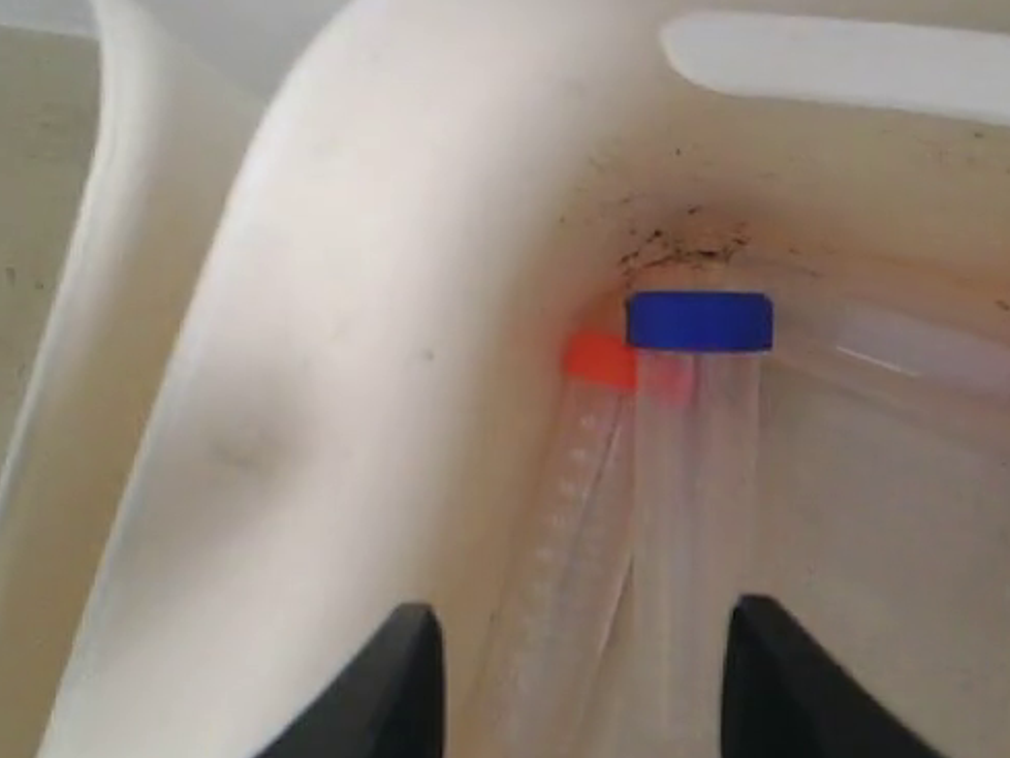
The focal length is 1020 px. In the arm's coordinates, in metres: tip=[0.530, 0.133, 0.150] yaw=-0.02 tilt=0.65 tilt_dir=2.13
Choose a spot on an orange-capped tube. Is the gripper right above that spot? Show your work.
Orange-capped tube: at (585, 449)
Where the gripper would land: (794, 629)
Error right in the image ≈ -0.056 m
Error up in the image ≈ 0.046 m
Image right, in the arm's axes = (cos(yaw), sin(yaw)) = (cos(-0.02), sin(-0.02)) = (1.000, -0.020)
Image up, in the arm's axes = (-sin(yaw), cos(yaw)) = (0.020, 1.000)
Move = error right · image right + error up · image up = -0.056 · (1.000, -0.020) + 0.046 · (0.020, 1.000) = (-0.055, 0.047) m
Target = tip + move = (0.530, 0.133) + (-0.055, 0.047) = (0.475, 0.180) m
Length of the move = √((-0.055)² + 0.047²) = 0.072 m
Lined up (within 0.02 m)? 0.072 ≥ 0.02, so no
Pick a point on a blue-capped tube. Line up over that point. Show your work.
Blue-capped tube: at (692, 469)
Where the gripper would land: (794, 629)
Error right in the image ≈ -0.026 m
Error up in the image ≈ 0.039 m
Image right, in the arm's axes = (cos(yaw), sin(yaw)) = (cos(-0.02), sin(-0.02)) = (1.000, -0.020)
Image up, in the arm's axes = (-sin(yaw), cos(yaw)) = (0.020, 1.000)
Move = error right · image right + error up · image up = -0.026 · (1.000, -0.020) + 0.039 · (0.020, 1.000) = (-0.025, 0.040) m
Target = tip + move = (0.530, 0.133) + (-0.025, 0.040) = (0.505, 0.173) m
Length of the move = √((-0.025)² + 0.040²) = 0.047 m
Already lined up (within 0.02 m)? 0.047 ≥ 0.02, so no
